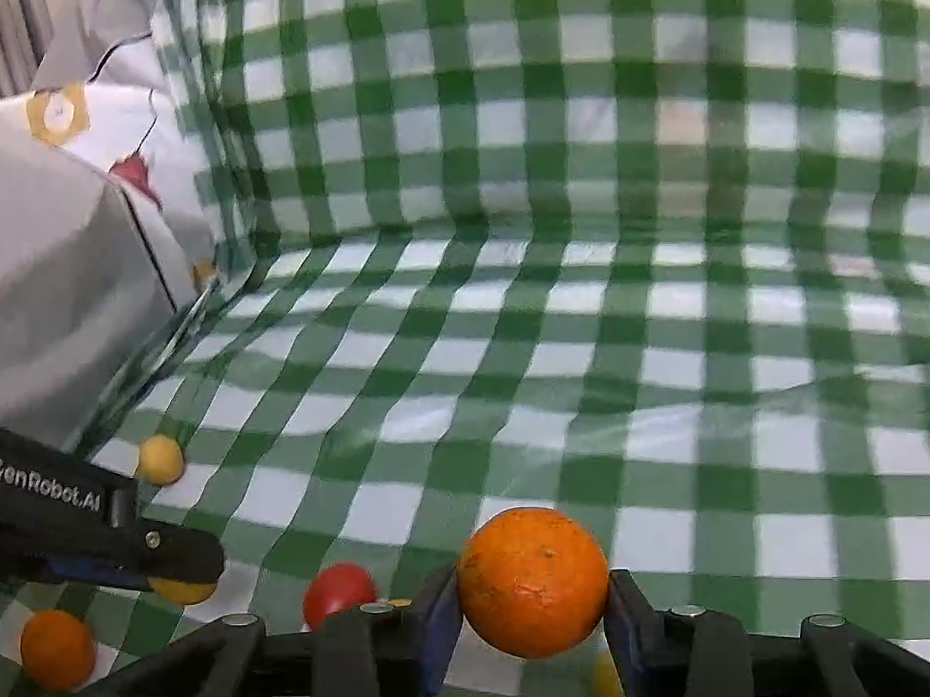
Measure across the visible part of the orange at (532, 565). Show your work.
Actual span ≈ 3.5 cm
Edges: (532, 507), (532, 657)
Apparent span = 657 - 507 = 150 px
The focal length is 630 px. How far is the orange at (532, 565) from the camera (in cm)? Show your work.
Depth = focal length · actual span / apparent span = 630 · 3.5 / 150 = 14.7 cm
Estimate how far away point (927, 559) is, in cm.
23.2
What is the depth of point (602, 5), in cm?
33.6
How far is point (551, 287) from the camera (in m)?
0.397
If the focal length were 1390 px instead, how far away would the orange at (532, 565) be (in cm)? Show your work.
Depth = focal length · actual span / apparent span = 1390 · 3.5 / 150 = 32.4 cm
